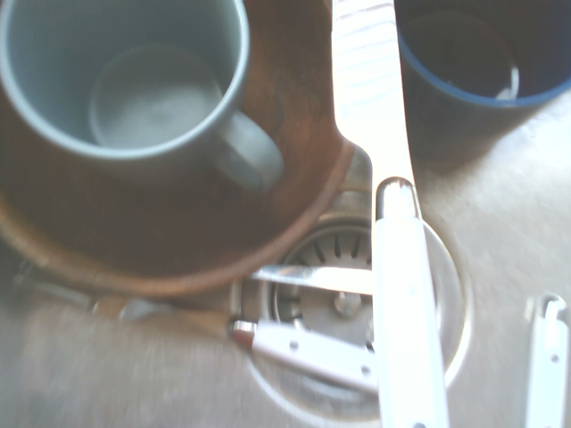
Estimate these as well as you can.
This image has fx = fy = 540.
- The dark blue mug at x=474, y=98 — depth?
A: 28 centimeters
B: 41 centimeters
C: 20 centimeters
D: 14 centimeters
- C
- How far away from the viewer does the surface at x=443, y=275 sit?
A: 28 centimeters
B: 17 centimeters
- A
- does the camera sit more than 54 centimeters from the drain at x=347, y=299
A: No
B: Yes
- A
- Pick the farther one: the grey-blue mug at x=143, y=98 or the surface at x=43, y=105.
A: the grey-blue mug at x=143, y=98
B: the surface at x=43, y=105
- A
